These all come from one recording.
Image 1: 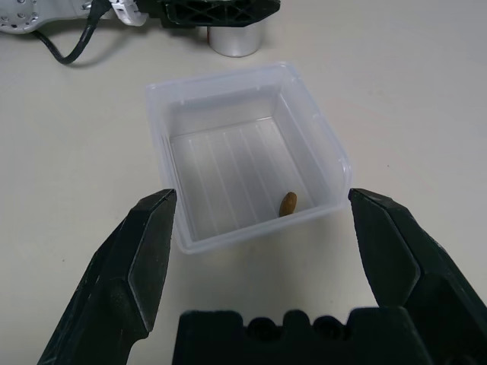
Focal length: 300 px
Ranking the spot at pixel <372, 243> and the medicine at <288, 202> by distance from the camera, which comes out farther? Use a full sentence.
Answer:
Looking at the spot at pixel <372, 243> and the medicine at <288, 202>, the one further back is the medicine at <288, 202>.
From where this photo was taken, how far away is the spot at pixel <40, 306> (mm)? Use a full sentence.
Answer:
The spot at pixel <40, 306> is at a depth of 169 millimetres.
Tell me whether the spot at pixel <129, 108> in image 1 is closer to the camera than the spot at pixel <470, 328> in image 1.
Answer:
No.
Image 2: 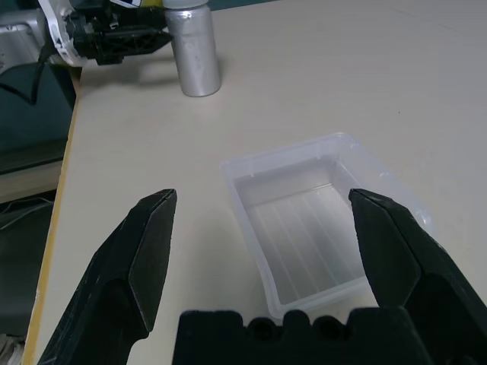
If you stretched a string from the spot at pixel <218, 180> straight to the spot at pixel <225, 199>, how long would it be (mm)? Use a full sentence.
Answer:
The vector from the spot at pixel <218, 180> to the spot at pixel <225, 199> has a length of 25 millimetres.
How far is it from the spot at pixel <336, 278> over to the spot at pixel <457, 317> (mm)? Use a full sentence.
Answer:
A string stretched from the spot at pixel <336, 278> to the spot at pixel <457, 317> would measure 126 millimetres.
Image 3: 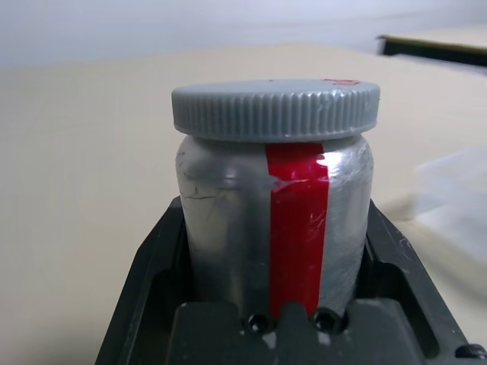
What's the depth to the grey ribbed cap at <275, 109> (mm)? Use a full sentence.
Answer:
The range from the camera to the grey ribbed cap at <275, 109> is 62 millimetres.
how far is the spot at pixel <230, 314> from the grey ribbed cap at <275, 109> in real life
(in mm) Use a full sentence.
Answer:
The 3D distance between the grey ribbed cap at <275, 109> and the spot at pixel <230, 314> comes to 44 millimetres.
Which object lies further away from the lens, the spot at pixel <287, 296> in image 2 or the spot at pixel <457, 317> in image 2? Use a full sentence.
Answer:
Checking the spot at pixel <287, 296> in image 2 against the spot at pixel <457, 317> in image 2, the farther from the camera turns out to be the spot at pixel <287, 296> in image 2.
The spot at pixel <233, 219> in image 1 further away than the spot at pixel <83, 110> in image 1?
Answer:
No.
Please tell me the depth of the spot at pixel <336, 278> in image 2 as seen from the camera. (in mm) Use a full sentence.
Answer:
The range from the camera to the spot at pixel <336, 278> in image 2 is 190 millimetres.
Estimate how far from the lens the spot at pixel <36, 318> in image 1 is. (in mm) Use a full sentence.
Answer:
Along the camera's viewing axis, the spot at pixel <36, 318> in image 1 is 166 millimetres out.
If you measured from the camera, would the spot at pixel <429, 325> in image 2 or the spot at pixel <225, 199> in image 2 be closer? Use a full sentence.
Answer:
Between the spot at pixel <429, 325> in image 2 and the spot at pixel <225, 199> in image 2, the one that comes first in depth is the spot at pixel <429, 325> in image 2.
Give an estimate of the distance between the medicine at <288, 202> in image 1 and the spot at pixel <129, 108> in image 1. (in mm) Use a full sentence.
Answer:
The direct distance between the medicine at <288, 202> in image 1 and the spot at pixel <129, 108> in image 1 works out to 153 millimetres.
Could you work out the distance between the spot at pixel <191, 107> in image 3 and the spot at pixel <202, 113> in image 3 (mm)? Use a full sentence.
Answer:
The distance from the spot at pixel <191, 107> in image 3 to the spot at pixel <202, 113> in image 3 is 4 millimetres.
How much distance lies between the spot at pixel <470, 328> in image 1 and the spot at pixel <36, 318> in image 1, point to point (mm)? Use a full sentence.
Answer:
The vector from the spot at pixel <470, 328> in image 1 to the spot at pixel <36, 318> in image 1 has a length of 197 millimetres.
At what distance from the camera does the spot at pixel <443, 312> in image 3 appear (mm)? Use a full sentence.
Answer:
The distance between the lens and the spot at pixel <443, 312> in image 3 is 63 millimetres.
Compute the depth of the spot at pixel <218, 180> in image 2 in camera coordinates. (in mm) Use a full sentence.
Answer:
The camera is separated from the spot at pixel <218, 180> in image 2 by 274 millimetres.
